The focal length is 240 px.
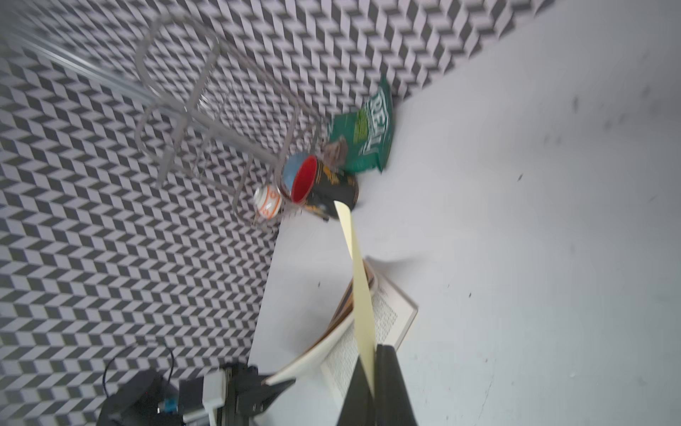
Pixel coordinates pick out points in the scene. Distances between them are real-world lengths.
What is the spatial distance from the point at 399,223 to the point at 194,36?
1.673ft

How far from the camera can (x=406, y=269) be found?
14.12 inches

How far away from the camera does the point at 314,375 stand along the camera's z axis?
77mm

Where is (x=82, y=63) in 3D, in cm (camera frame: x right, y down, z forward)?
(-63.7, -34.4, 56.3)

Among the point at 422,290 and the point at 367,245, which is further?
the point at 367,245

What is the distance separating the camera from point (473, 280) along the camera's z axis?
287mm

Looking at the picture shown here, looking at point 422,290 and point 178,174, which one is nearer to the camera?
point 422,290

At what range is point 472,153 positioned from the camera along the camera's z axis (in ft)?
1.098

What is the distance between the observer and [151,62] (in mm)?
533

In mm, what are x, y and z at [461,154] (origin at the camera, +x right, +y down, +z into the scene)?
(160, -89, 347)

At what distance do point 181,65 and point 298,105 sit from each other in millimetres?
263

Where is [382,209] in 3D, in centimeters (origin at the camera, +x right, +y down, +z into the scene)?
(5.7, -1.7, 43.4)

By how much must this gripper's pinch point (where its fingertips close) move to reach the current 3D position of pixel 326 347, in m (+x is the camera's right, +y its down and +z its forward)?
(-0.043, 0.147, 0.299)

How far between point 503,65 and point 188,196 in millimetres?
799

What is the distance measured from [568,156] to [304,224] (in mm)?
542

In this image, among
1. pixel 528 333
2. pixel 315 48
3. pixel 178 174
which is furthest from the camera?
pixel 178 174

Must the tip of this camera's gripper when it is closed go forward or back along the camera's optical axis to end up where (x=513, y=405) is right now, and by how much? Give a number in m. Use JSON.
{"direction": "forward", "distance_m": 0.133}

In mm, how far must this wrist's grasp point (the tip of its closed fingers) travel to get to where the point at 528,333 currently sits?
230

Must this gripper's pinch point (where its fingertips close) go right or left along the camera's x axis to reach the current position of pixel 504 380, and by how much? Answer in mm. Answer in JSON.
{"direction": "right", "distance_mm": 152}

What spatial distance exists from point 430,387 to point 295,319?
34.6cm

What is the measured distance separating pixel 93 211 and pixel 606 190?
0.935m

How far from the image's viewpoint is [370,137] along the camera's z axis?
0.466 metres

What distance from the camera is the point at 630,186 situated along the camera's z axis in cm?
21.3

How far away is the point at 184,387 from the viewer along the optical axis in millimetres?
319

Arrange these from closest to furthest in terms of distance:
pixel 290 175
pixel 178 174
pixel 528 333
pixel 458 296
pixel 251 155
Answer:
pixel 528 333 → pixel 458 296 → pixel 290 175 → pixel 178 174 → pixel 251 155

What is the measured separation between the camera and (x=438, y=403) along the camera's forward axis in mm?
276

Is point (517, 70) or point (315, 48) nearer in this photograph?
point (517, 70)
